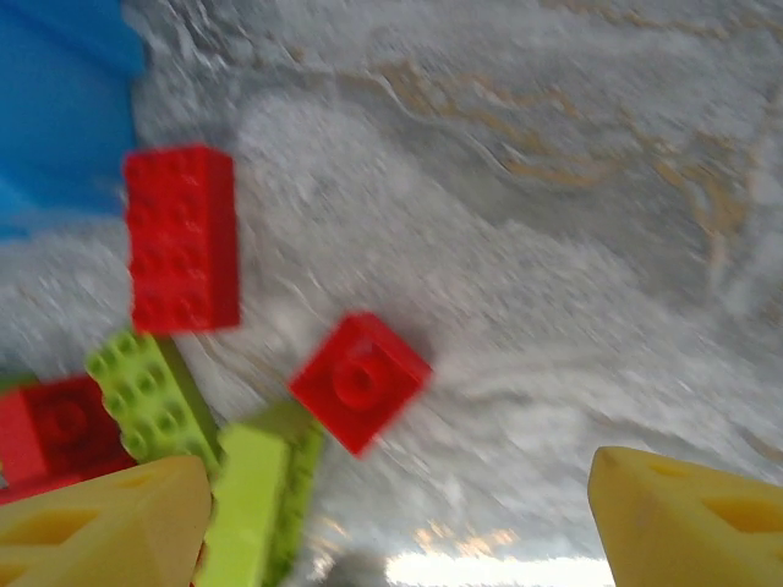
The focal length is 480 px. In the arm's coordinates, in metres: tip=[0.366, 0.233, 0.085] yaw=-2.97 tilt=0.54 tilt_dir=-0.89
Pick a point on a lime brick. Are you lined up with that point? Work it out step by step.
Lime brick: pixel (159, 409)
Where the gripper would land: (454, 404)
Offset right in the picture: about -0.107 m
Offset up in the picture: about -0.004 m
Picture right, in the arm's axes = (cos(yaw), sin(yaw)) = (cos(-2.97), sin(-2.97)) = (-0.985, -0.171)
Picture up, in the arm's axes = (-sin(yaw), cos(yaw)) = (0.171, -0.985)
Move = offset right * picture right + offset up * picture up = -0.107 * (-0.985, -0.171) + (-0.004) * (0.171, -0.985) = (0.105, 0.022) m
New position = tip + move = (0.366, 0.233) + (0.105, 0.022) = (0.471, 0.255) m
Length of the move = sqrt(0.105^2 + 0.022^2) = 0.107 m
Lined up (within 0.02 m)? 0.107 >= 0.02, so no
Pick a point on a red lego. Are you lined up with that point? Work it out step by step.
Red lego: pixel (365, 373)
Where the gripper would land: (454, 404)
Offset right in the picture: about -0.023 m
Offset up in the picture: about 0.013 m
Picture right, in the arm's axes = (cos(yaw), sin(yaw)) = (cos(-2.97), sin(-2.97)) = (-0.985, -0.171)
Picture up, in the arm's axes = (-sin(yaw), cos(yaw)) = (0.171, -0.985)
Move = offset right * picture right + offset up * picture up = -0.023 * (-0.985, -0.171) + 0.013 * (0.171, -0.985) = (0.025, -0.009) m
New position = tip + move = (0.366, 0.233) + (0.025, -0.009) = (0.391, 0.224) m
Length of the move = sqrt(0.025^2 + (-0.009)^2) = 0.027 m
Lined up (within 0.02 m)? 0.027 >= 0.02, so no
